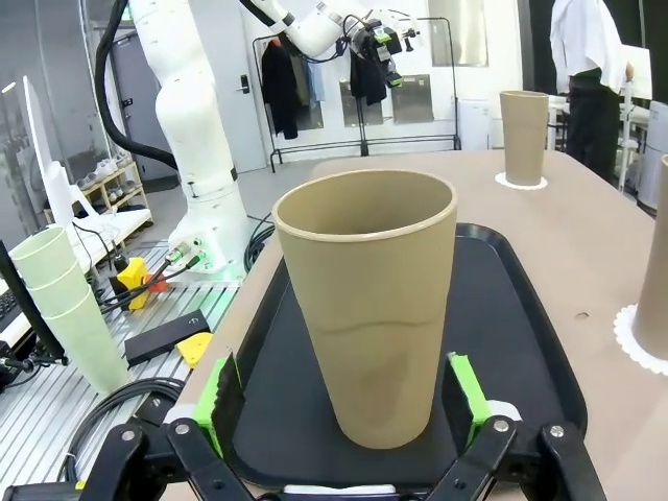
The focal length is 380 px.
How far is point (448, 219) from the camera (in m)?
0.148
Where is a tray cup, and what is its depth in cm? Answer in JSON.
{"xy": [367, 235], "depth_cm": 13.8}
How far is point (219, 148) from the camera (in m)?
0.649
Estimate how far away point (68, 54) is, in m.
2.249
